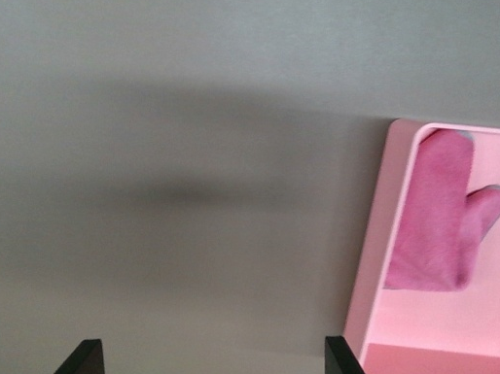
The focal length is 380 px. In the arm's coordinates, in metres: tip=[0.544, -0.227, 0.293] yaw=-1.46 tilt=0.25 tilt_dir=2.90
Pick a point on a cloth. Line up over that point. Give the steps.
Cloth: at (440, 219)
Where the gripper would land: (250, 170)
Offset right in the picture ≈ 0.207 m
Offset up in the picture ≈ -0.043 m
Picture right, in the arm's axes = (cos(yaw), sin(yaw)) = (cos(-1.46), sin(-1.46)) = (0.111, -0.994)
Picture up, in the arm's axes = (-sin(yaw), cos(yaw)) = (0.994, 0.111)
Move = offset right × picture right + offset up × picture up = 0.207 × (0.111, -0.994) + (-0.043) × (0.994, 0.111) = (-0.020, -0.211) m
Target = tip + move = (0.544, -0.227) + (-0.020, -0.211) = (0.524, -0.438) m
Length of the move = √((-0.020)² + (-0.211)²) = 0.212 m
Already lined up (within 0.02 m)? 0.212 ≥ 0.02, so no
